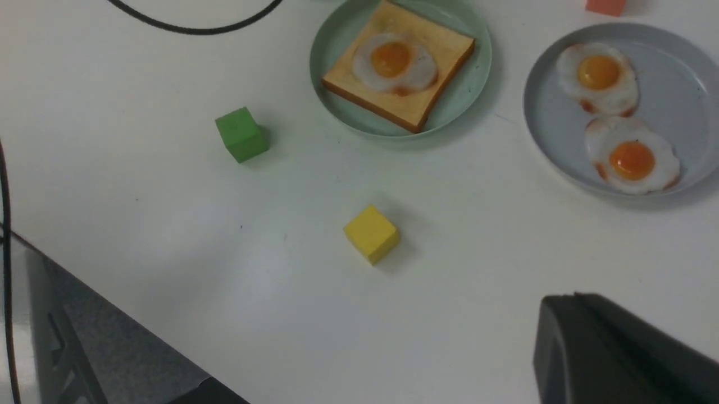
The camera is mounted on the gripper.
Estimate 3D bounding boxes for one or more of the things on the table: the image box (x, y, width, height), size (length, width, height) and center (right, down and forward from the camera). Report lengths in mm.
yellow cube: [344, 205, 56, 60]; [38, 35, 33]; [12, 33, 460] mm
green cube: [215, 107, 54, 56]; [39, 36, 35]; [-116, -66, 519] mm

